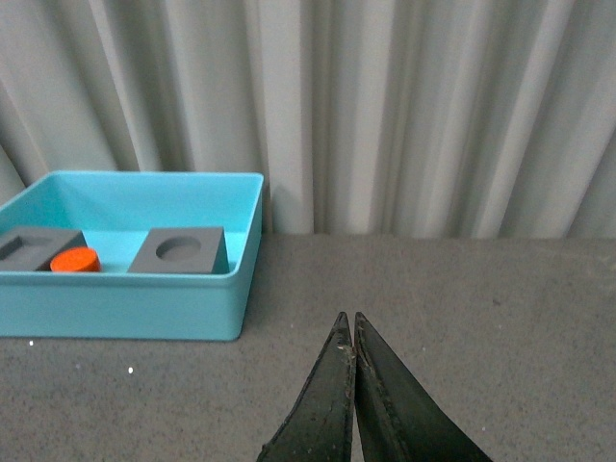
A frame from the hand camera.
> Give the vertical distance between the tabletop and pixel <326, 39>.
27.8 cm
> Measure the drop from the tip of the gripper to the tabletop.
25.8 cm
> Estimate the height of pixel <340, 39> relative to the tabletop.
27.9 cm
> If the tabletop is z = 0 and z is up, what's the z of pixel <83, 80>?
22.7 cm
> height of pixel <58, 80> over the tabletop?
23.1 cm
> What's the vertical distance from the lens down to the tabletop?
33.1 cm
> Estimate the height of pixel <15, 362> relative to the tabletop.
0.0 cm
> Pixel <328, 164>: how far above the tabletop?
10.4 cm
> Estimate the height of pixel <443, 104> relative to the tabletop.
20.1 cm
